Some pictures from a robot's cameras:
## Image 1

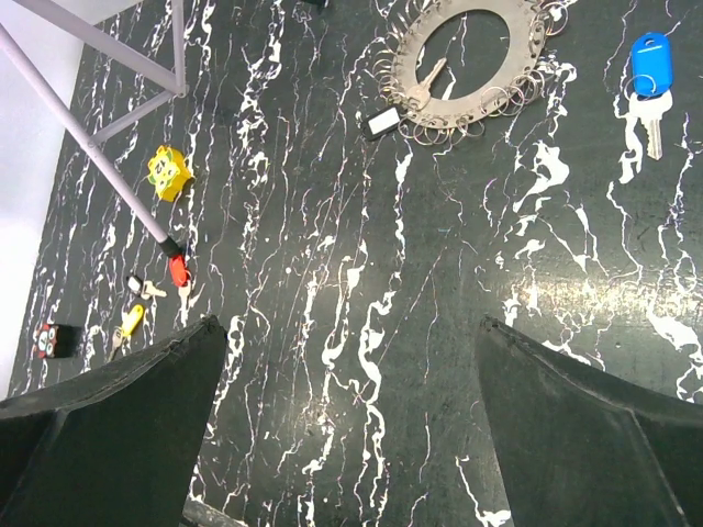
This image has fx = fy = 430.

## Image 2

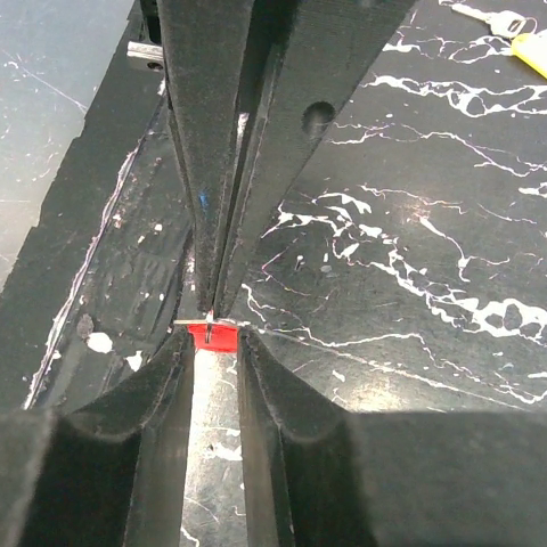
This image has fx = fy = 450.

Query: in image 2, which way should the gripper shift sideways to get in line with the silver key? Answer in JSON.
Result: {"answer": "right"}
